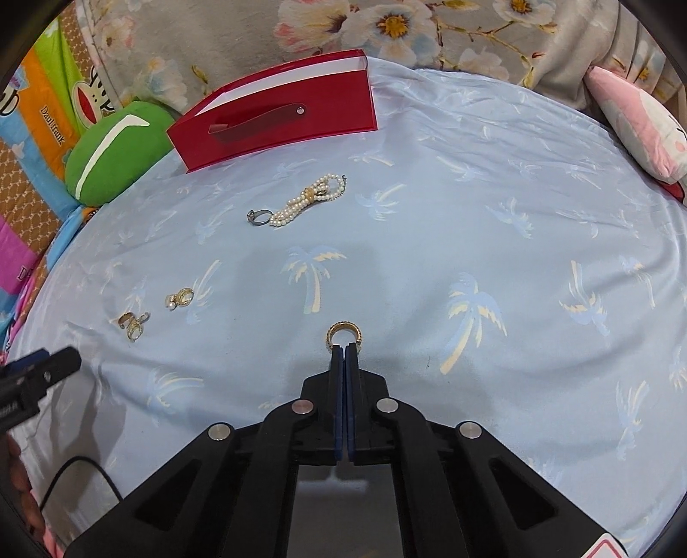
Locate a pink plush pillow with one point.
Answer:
[639,125]

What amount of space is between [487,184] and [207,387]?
26.3 cm

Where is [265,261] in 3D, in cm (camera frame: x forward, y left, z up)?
(18.1, 5.6, 1.9)

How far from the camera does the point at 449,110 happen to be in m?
0.326

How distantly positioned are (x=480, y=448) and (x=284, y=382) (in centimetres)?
9.5

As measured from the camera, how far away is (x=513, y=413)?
0.303 feet

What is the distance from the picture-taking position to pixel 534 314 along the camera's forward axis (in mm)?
120

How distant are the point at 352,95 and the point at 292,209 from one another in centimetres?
20.4

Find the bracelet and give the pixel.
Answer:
[309, 199]

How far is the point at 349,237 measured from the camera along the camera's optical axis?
18.1cm

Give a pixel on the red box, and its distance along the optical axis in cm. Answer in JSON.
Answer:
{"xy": [275, 115], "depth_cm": 29.5}

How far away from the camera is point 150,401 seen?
0.398ft

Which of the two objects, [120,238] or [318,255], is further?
[120,238]

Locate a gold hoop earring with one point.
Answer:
(343, 332)

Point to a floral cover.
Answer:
(408, 25)

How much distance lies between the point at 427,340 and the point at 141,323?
0.206m

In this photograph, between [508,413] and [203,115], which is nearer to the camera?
[508,413]

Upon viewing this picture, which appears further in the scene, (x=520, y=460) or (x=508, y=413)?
(x=508, y=413)

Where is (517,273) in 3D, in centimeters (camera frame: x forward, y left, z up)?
(13.8, -10.6, 0.9)

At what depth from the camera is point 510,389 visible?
0.100 metres

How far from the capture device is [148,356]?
144 mm

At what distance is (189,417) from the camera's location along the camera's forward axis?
114 millimetres

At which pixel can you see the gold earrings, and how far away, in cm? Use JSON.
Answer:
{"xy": [134, 322], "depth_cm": 16.7}
